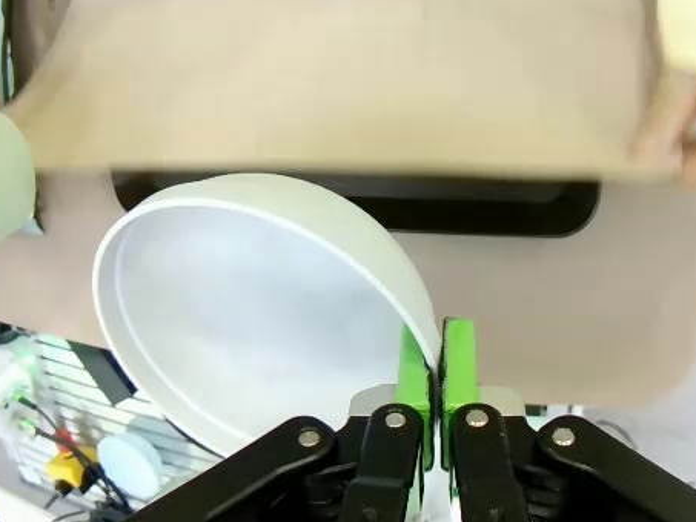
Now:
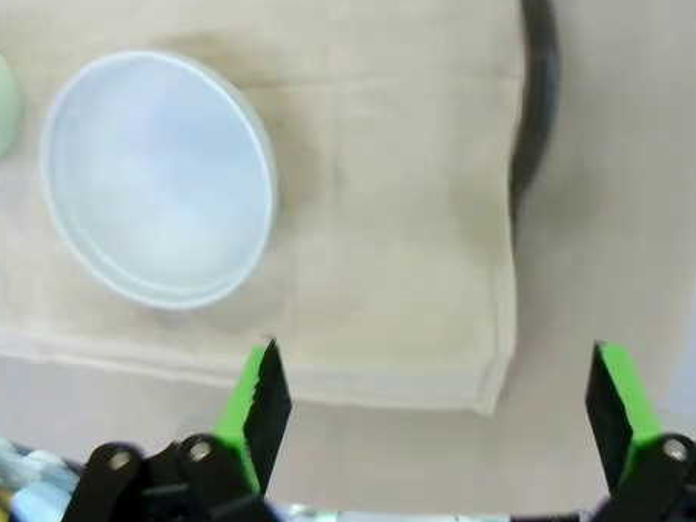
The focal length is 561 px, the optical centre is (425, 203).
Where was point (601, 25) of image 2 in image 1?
[653, 5]
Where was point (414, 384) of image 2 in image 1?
[522, 268]
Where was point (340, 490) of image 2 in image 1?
hidden
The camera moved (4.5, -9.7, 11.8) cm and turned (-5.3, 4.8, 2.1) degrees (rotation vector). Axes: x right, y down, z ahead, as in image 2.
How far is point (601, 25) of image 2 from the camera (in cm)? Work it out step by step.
Same point in image 1: (653, 5)
Lens distortion: too large to triangulate
Depth by eye ≈ 23.6 cm
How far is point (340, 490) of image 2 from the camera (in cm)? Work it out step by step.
Same point in image 1: hidden, so can't triangulate
Depth by eye ≈ 35.4 cm
